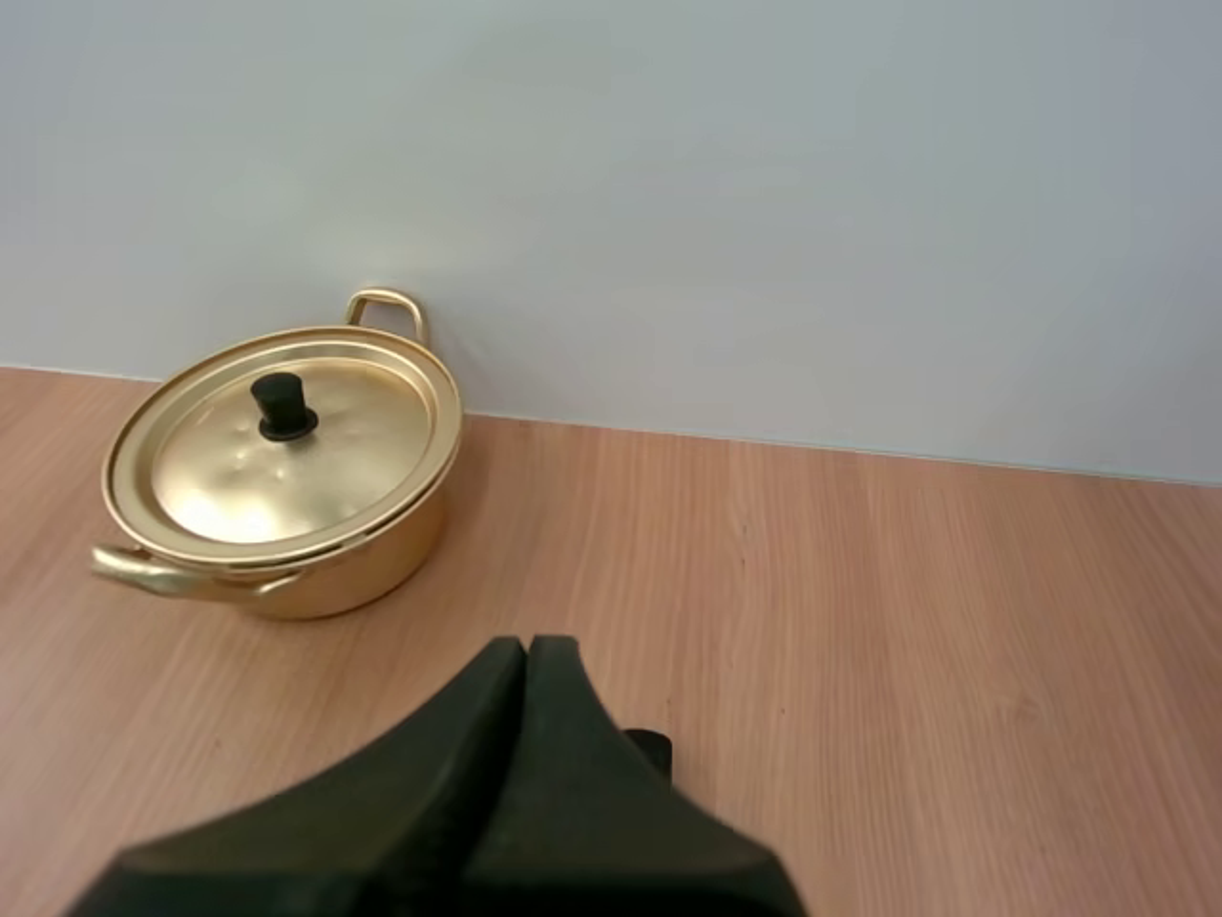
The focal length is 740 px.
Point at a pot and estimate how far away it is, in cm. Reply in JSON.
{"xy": [273, 482], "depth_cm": 34.0}
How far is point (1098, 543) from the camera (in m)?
0.413
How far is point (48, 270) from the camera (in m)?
0.451
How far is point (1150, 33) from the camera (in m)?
0.287
